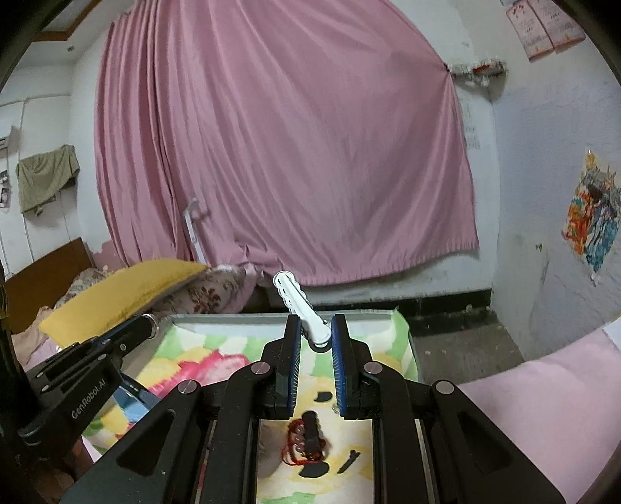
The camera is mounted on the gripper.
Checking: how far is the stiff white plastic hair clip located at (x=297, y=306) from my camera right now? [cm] 13.4 cm
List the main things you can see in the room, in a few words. curtain, pillow, patterned tabletop, wall picture, hanging cloth
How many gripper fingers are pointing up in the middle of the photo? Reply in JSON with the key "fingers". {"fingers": 2}
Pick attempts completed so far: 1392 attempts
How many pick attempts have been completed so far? So far, 1392 attempts have been completed.
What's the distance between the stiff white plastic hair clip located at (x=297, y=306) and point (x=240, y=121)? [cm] 121.4 cm
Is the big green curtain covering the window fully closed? The big curtain is pink, not green, and it is drawn across the window area.
